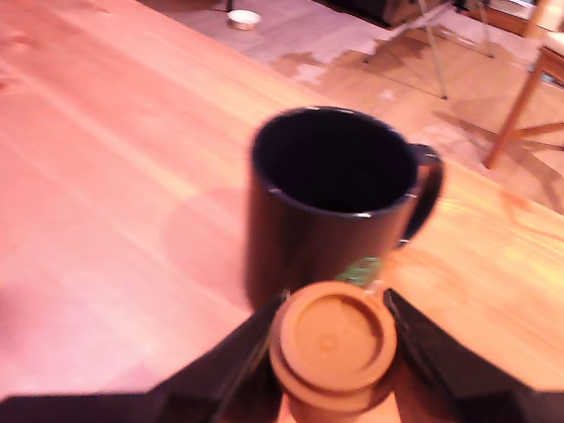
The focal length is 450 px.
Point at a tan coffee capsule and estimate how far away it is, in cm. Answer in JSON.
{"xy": [331, 347], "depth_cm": 9.9}
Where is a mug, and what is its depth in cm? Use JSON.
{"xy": [343, 191], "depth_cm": 26.4}
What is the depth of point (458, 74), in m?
2.209
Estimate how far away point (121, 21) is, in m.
0.479
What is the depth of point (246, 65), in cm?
44.9
